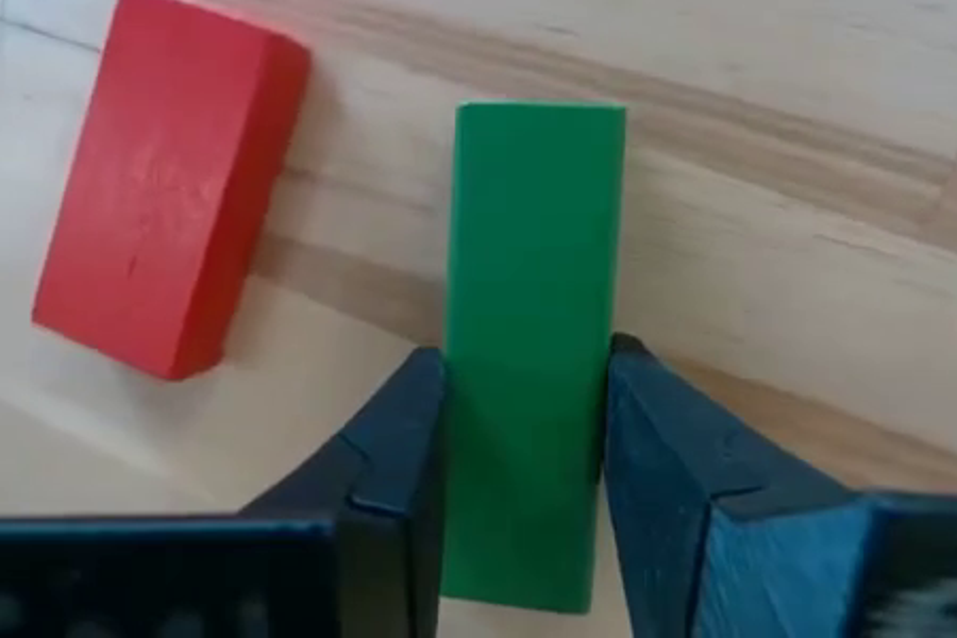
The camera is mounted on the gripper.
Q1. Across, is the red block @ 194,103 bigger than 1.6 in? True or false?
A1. False

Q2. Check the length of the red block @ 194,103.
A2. Approx. 2.0 in

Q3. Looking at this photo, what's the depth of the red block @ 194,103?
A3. Approx. 3.7 in

